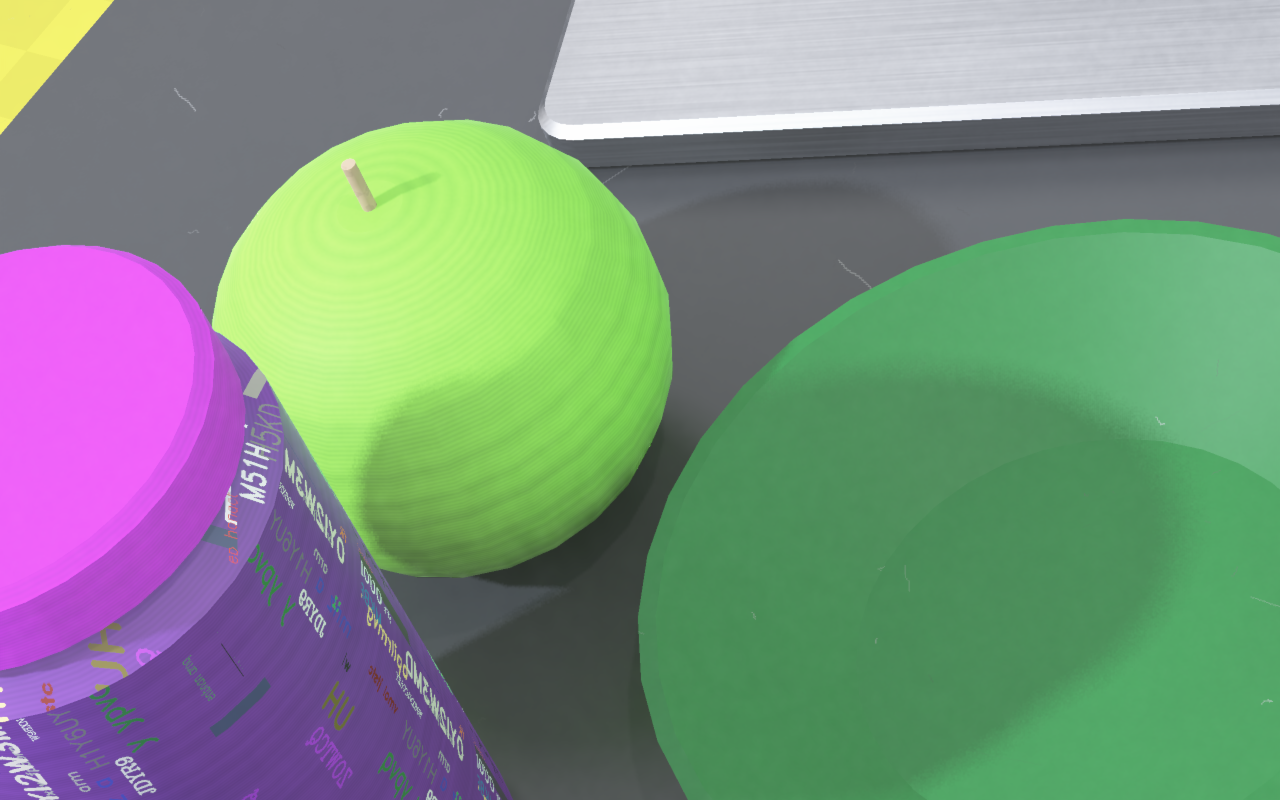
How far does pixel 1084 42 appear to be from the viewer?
54.9 centimetres

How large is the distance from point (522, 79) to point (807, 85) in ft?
0.233

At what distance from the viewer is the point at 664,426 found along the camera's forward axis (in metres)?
0.534

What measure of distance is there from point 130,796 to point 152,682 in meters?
0.022

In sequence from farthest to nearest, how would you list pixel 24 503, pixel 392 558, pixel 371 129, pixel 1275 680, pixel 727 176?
pixel 371 129 → pixel 727 176 → pixel 392 558 → pixel 1275 680 → pixel 24 503

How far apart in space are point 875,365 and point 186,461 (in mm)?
161

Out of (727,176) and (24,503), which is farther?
(727,176)

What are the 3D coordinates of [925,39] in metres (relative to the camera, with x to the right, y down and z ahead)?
(0.055, -0.069, 0.561)

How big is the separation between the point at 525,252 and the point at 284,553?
0.096 metres

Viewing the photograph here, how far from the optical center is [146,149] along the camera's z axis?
62.5 cm

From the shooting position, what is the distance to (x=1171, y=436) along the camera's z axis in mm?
495

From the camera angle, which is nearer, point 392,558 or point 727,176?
point 392,558

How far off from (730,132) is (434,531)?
11.9 cm

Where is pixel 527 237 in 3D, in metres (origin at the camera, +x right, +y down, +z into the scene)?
(-0.018, -0.027, 0.479)

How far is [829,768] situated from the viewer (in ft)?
1.530

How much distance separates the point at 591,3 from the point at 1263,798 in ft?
0.758

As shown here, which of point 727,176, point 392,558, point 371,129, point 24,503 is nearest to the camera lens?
point 24,503

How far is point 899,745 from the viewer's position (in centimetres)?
47.2

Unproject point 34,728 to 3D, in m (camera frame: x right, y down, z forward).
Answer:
(-0.080, 0.043, 0.385)

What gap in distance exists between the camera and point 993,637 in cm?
48.0

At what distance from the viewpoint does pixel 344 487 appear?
1.578ft

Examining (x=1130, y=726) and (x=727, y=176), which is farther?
(x=727, y=176)

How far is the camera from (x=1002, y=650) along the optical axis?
47.8 centimetres
